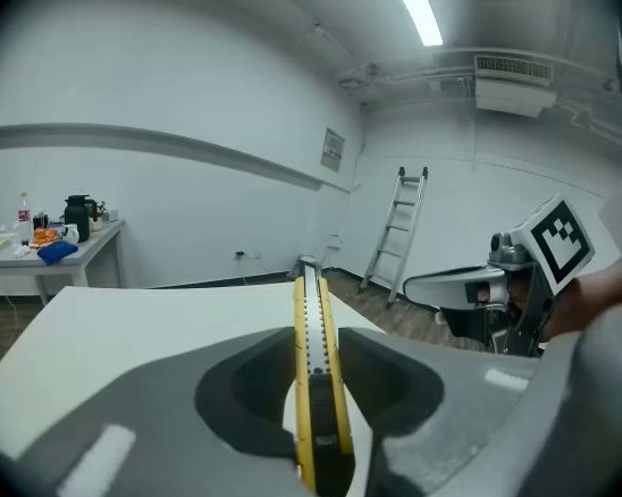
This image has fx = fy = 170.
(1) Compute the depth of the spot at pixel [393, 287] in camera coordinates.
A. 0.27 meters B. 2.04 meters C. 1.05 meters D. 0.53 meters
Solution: B.
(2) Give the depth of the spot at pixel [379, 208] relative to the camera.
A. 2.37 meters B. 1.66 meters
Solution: A.
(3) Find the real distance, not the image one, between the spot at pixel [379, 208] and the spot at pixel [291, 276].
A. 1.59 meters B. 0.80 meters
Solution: A.
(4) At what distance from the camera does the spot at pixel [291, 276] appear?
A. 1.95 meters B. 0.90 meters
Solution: A.
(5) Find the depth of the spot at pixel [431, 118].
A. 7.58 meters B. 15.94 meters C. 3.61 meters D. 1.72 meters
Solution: D.
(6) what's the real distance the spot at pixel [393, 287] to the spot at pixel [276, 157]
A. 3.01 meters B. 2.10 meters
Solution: B.
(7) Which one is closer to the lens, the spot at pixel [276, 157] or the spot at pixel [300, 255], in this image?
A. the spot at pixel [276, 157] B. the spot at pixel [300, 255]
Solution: A.
